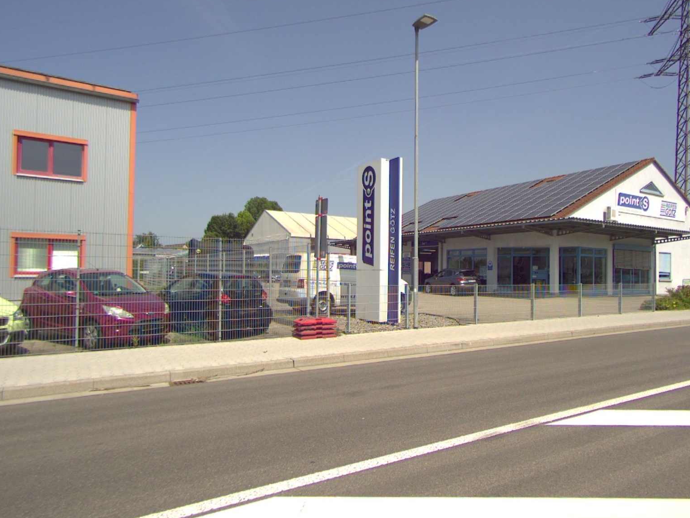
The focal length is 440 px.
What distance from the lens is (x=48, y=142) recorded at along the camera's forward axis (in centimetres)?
1460

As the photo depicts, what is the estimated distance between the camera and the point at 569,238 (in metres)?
25.1

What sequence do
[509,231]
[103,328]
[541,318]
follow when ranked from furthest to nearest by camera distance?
[509,231], [541,318], [103,328]

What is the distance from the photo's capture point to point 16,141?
1415cm

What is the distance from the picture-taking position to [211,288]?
8902 mm

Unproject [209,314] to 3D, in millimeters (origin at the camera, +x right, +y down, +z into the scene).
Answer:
(-2972, 1153, 9654)

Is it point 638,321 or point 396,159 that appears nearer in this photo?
point 396,159

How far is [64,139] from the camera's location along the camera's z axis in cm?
1478

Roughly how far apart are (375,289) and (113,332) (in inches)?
261

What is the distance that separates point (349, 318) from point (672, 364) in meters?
7.27

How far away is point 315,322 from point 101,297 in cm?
424

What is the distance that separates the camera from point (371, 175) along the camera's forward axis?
12638 millimetres

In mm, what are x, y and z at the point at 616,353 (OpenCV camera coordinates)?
(5066, 1687, 8319)

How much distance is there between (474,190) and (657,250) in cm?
1548

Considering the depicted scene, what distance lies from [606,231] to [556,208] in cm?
425

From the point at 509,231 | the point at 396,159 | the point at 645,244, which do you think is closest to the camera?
the point at 396,159

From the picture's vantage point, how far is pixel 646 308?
16.9 meters

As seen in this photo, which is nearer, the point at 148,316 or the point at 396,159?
the point at 148,316

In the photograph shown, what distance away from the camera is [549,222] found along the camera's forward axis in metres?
23.4

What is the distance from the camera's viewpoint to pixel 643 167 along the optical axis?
29.6 metres

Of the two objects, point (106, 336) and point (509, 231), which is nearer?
point (106, 336)

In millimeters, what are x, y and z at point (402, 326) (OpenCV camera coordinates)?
(1432, 1598, 10987)

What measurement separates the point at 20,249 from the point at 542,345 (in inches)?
611
